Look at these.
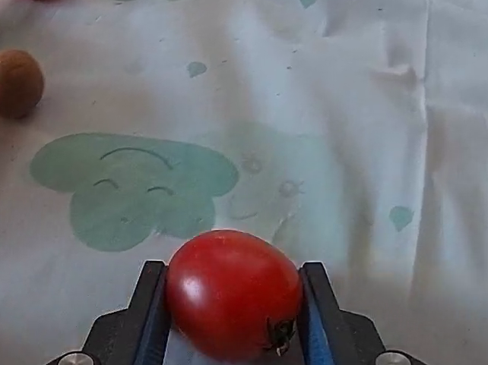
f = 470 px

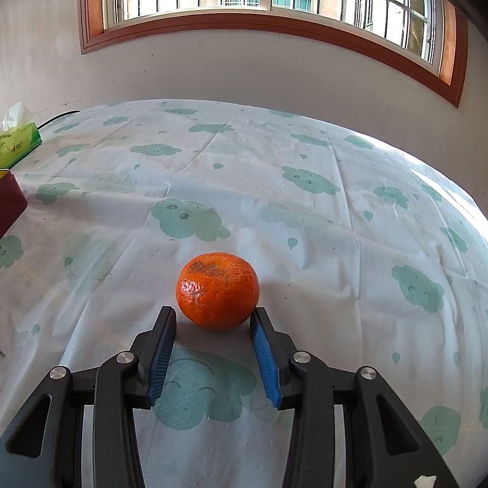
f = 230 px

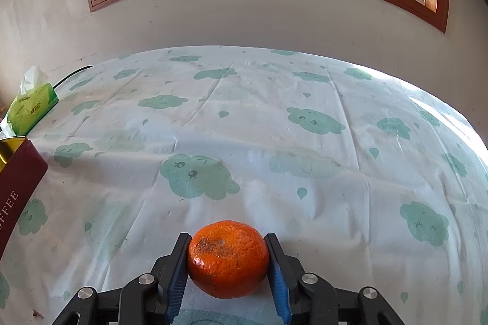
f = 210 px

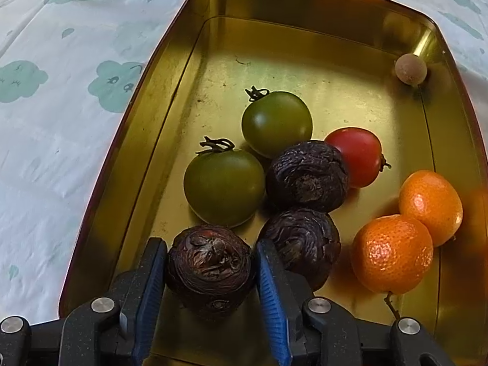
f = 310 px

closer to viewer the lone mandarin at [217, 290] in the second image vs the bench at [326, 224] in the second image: the lone mandarin
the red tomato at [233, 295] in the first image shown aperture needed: 1.3 inches
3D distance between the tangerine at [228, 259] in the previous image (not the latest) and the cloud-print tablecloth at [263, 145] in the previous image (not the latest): 4.4 inches
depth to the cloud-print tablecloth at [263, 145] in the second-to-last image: 6.9 inches
